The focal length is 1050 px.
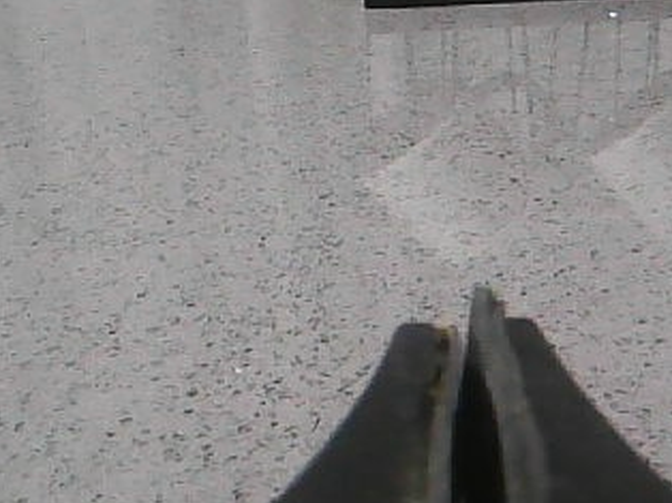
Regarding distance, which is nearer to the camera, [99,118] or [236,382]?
[236,382]

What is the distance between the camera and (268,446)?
256 mm

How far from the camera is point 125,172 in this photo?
1.334ft

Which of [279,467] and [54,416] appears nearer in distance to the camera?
[279,467]

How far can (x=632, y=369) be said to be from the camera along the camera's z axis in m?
0.267

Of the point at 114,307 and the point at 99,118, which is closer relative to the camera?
the point at 114,307

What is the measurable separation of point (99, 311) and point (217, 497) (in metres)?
0.094

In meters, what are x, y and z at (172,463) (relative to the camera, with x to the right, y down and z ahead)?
(-0.037, 0.048, 0.253)

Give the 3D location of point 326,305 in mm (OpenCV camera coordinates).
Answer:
(-3, 15, 308)

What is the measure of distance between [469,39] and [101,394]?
0.314 m

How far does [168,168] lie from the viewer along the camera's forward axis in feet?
1.339

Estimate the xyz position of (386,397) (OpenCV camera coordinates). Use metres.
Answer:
(0.005, 0.014, 0.101)

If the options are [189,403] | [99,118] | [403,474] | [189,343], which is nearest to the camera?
[403,474]

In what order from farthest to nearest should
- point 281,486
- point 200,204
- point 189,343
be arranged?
point 200,204, point 189,343, point 281,486

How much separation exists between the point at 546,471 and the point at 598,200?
0.282 meters

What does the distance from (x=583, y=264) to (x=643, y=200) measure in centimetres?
5.1

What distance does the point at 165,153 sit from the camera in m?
0.421

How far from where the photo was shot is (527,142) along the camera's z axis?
1.322 ft

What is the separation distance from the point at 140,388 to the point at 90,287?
60mm

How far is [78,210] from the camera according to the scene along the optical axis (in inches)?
14.91

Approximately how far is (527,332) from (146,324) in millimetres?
207

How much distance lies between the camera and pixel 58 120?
0.461 m

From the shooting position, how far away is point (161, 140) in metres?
0.433
